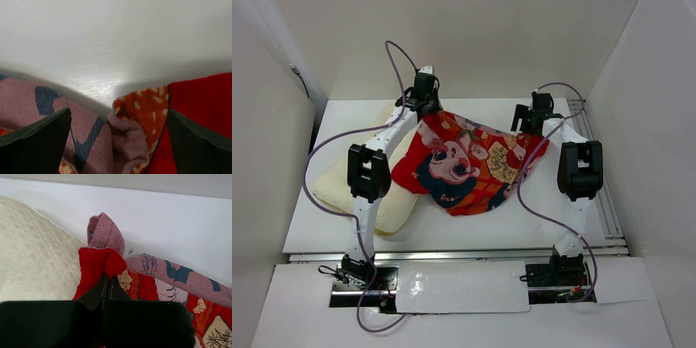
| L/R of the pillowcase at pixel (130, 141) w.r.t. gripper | Right. |
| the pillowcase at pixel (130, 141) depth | 187 mm. |
